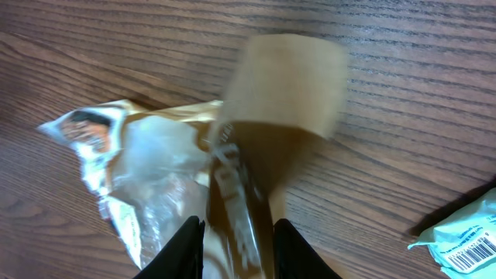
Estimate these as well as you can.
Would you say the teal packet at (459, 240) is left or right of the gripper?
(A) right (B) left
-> (A)
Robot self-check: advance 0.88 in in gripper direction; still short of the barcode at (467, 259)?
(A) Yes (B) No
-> (A)
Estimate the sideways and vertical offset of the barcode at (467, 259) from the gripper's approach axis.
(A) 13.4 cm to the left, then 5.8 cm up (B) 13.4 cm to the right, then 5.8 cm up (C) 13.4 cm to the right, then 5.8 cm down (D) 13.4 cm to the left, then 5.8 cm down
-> (C)
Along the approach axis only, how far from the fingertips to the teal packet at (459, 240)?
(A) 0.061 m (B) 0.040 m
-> (B)
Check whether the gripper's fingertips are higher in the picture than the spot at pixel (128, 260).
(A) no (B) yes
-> (B)
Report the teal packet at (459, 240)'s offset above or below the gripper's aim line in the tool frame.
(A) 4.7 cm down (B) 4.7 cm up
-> (A)
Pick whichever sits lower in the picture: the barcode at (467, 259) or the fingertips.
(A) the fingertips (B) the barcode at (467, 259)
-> (B)
